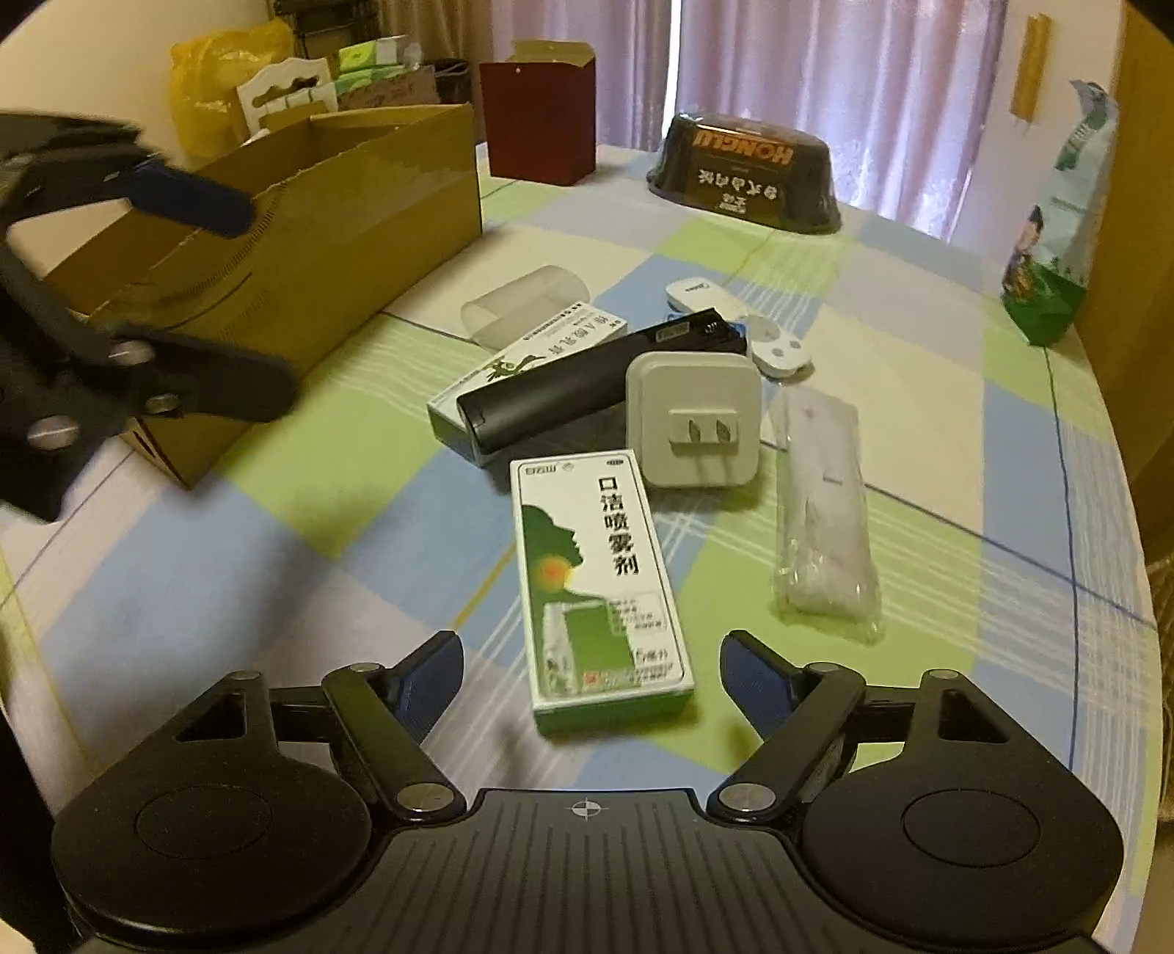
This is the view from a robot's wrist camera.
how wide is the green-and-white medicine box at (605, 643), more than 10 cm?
No.
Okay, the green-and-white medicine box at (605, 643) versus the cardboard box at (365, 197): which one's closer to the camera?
The closer one is the green-and-white medicine box.
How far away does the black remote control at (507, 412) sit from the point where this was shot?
Depth: 25.4 cm.
